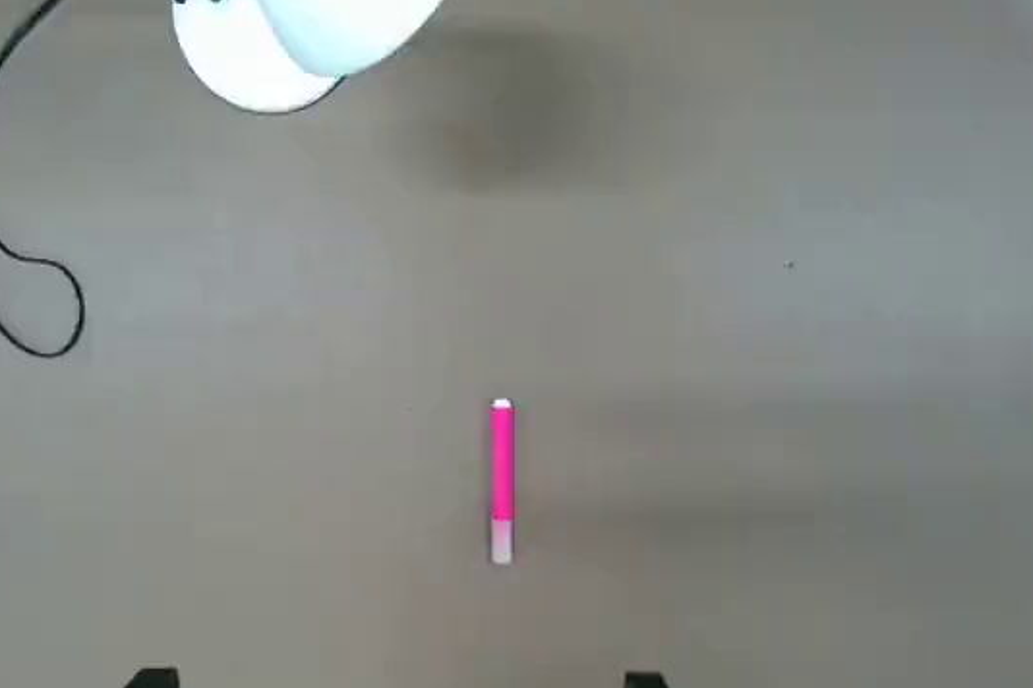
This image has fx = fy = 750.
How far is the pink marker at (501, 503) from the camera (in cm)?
61.3
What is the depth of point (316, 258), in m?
0.587
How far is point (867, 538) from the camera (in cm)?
61.5
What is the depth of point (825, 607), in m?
0.624
